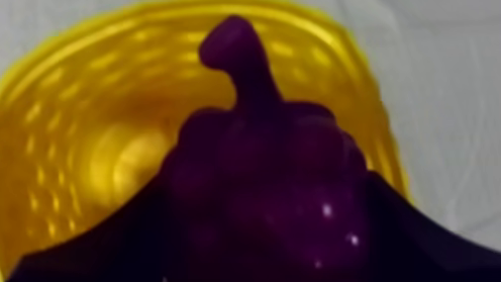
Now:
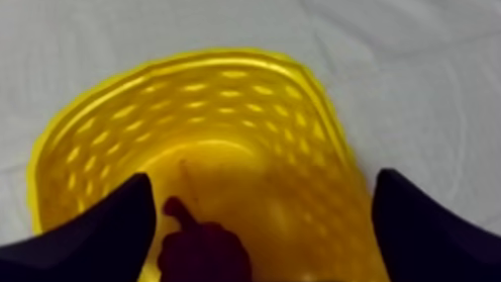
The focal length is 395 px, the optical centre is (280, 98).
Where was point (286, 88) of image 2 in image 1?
[313, 50]
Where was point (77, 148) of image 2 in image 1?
[39, 103]
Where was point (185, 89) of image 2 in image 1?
[184, 37]
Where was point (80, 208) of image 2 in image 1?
[39, 177]
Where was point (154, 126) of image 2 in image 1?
[137, 78]
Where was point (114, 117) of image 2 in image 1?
[90, 67]
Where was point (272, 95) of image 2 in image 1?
[292, 56]
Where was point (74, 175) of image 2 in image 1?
[33, 137]
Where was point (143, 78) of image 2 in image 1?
[134, 22]
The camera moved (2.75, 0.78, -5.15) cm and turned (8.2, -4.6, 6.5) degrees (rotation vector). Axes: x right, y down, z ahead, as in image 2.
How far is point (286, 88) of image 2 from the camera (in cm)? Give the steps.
Same point in image 1: (313, 50)
Lens distortion: small
Corrected for the turn = (313, 50) rotated by (-8.2, 4.6, -6.5) degrees = (342, 101)
Parallax in x = 342 - 286 = 56 px
Pixels from centre = 342 - 280 = 62 px
Depth = (focal length * move right - pixels from centre * move ahead) / parallax = (395 * 2.75 - 62 * (-5.15)) / 56 = (1086.25 - (-319.3)) / 56 = 1405.55 / 56 = 25.1 cm
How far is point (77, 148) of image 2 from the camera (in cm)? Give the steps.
Same point in image 1: (39, 103)
Lens distortion: too large to triangulate
Estimated depth ≈ 22.3 cm
